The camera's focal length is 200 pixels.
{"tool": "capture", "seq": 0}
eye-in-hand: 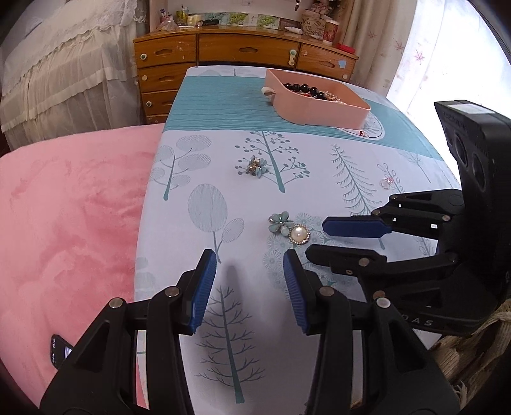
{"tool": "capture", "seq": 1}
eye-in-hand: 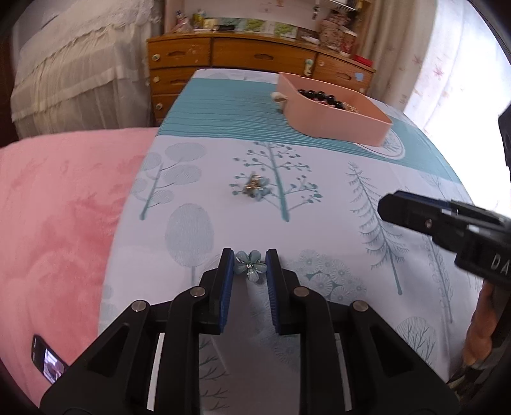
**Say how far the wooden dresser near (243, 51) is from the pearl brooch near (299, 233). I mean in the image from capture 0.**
About 109.8 cm.

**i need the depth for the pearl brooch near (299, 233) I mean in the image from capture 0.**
About 18.8 cm.

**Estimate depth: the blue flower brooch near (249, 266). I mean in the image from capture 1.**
About 14.2 cm.

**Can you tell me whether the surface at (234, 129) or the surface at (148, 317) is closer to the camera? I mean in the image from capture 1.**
The surface at (148, 317).

